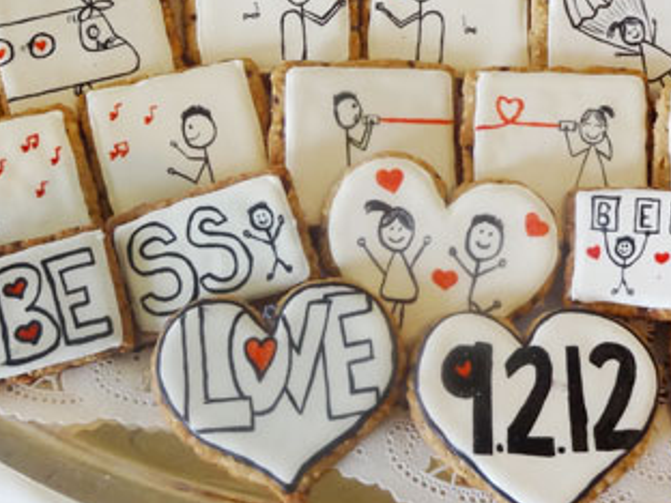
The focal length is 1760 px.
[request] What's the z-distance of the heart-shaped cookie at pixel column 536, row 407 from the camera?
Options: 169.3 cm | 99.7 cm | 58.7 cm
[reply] 58.7 cm
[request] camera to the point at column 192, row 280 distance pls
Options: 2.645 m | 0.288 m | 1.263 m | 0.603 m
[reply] 0.603 m
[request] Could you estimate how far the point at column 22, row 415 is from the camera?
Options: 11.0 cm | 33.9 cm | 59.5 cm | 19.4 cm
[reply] 59.5 cm
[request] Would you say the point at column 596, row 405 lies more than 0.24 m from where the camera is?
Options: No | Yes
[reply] Yes
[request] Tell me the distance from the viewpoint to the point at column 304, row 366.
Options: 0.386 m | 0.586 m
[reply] 0.586 m
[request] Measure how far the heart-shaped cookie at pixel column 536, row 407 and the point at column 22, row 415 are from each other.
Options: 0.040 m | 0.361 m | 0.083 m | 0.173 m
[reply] 0.173 m
